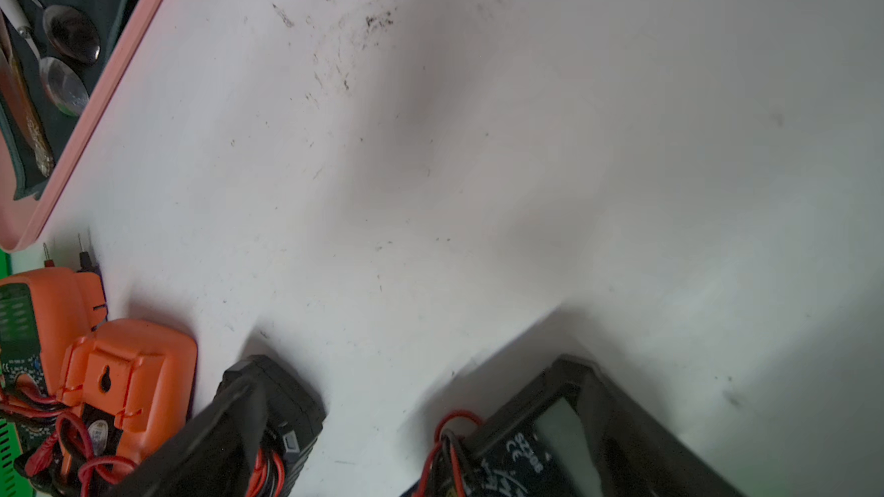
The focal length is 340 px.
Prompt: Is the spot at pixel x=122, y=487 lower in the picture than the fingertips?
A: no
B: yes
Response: B

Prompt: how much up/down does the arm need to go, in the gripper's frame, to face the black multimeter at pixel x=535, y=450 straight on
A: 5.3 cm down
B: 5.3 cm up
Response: A

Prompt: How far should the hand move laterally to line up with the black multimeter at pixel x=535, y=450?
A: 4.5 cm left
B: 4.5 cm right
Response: B

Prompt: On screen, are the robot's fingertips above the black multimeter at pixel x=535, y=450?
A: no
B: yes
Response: B

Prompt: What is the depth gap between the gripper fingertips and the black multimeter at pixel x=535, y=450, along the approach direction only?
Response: 1.5 cm

